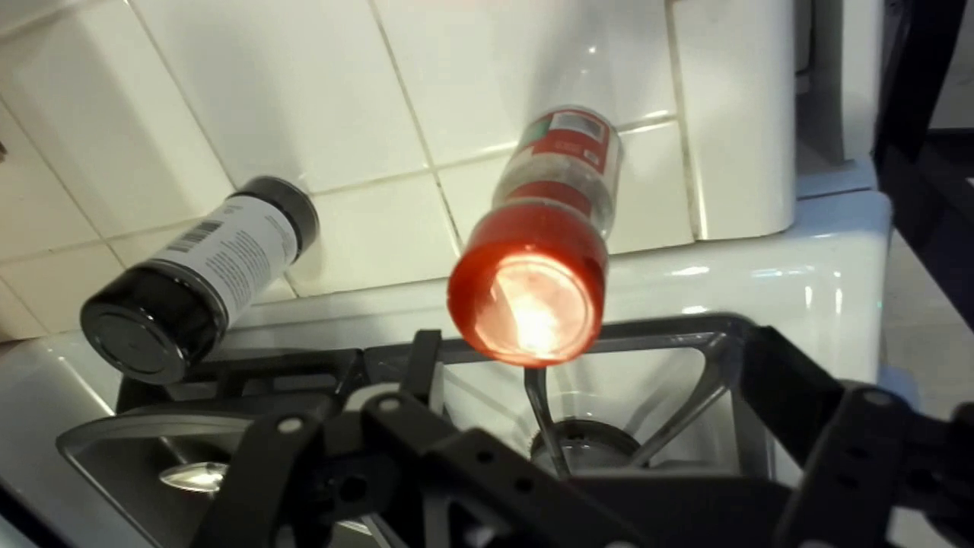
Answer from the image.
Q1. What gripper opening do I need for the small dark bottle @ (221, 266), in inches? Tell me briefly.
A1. The true width of the small dark bottle @ (221, 266) is 1.7 in.

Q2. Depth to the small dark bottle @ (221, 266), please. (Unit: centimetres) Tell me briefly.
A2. The small dark bottle @ (221, 266) appears at a camera distance of 23.4 cm.

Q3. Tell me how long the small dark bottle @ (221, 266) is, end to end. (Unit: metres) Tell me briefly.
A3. The span of the small dark bottle @ (221, 266) along its longest direction is 0.115 m.

